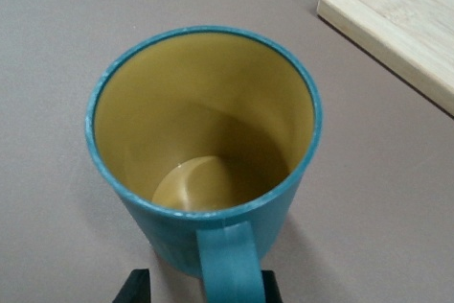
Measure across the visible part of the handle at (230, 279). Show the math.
Real span ≈ 1.8 cm
Edge pixels: (204, 284), (261, 274)
Span in pixels = √((261 − 204)² + (284 − 274)²) = 58 px
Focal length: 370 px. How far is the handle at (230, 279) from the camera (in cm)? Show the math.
Depth = focal length × real span / span in pixels = 370 × 1.8 / 58 = 11.5 cm
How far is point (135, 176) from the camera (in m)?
0.181
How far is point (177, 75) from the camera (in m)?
0.166
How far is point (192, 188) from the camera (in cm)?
21.8
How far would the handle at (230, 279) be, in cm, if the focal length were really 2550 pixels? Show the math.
Depth = focal length × real span / span in pixels = 2550 × 1.8 / 58 = 79.1 cm
